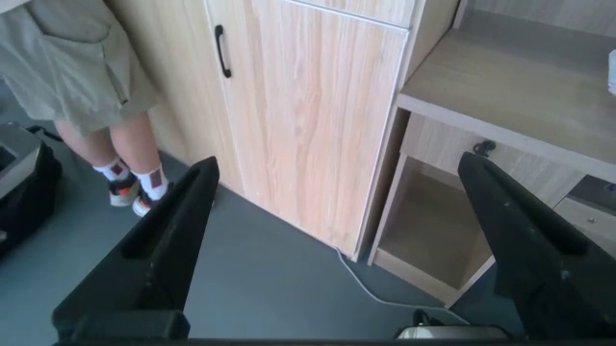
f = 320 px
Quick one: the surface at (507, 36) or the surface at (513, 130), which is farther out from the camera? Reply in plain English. Of the two, the surface at (513, 130) and the surface at (507, 36), the farther is the surface at (507, 36).
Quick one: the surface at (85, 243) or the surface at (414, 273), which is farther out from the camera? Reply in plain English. Of the two, the surface at (414, 273) and the surface at (85, 243), the farther is the surface at (85, 243).
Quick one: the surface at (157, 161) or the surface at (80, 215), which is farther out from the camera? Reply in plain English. Of the two, the surface at (80, 215) and the surface at (157, 161), the farther is the surface at (80, 215).
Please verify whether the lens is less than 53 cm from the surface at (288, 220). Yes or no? No
